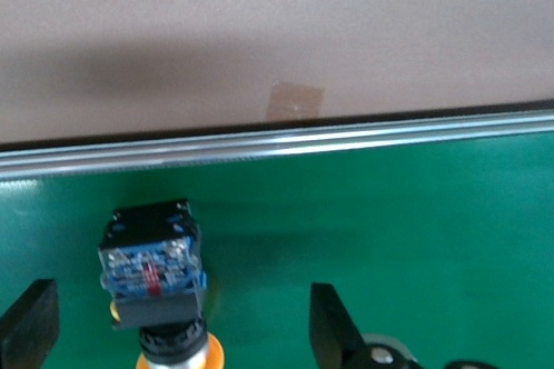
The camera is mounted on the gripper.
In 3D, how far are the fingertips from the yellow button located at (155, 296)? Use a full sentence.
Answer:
The gap from the gripper tips to the yellow button located at (155, 296) is around 0.037 m.
